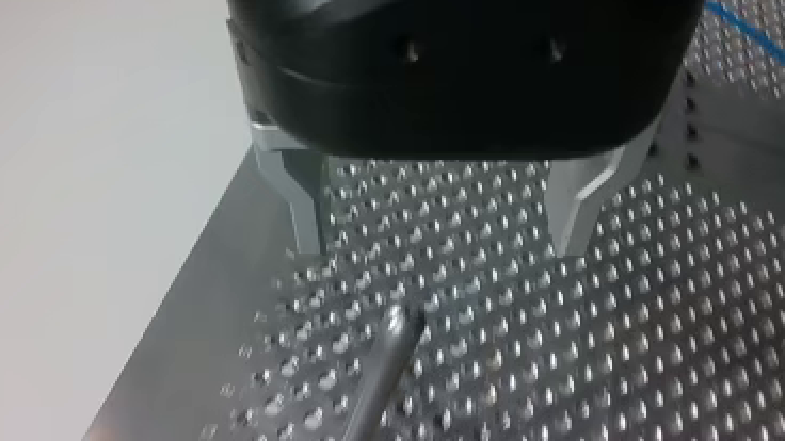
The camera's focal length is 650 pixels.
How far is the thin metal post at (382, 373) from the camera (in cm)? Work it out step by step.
Physical size ≈ 1.2 cm
Edges: (363, 366), (397, 380)
Size in the image = √((397 − 363)² + (380 − 366)²) = 37 px
Distance = focal length × physical size / size in the image = 650 × 1.2 / 37 = 21.1 cm
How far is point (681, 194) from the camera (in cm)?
44.5
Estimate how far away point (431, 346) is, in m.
0.344
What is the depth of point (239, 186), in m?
0.380
